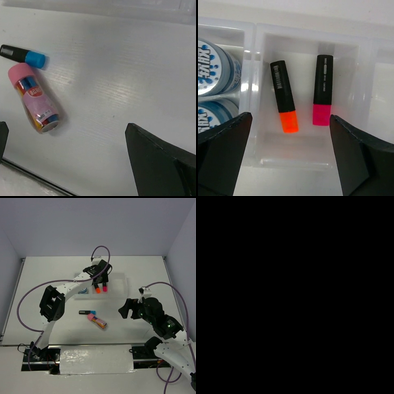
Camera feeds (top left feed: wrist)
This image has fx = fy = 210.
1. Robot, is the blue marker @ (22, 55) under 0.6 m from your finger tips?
yep
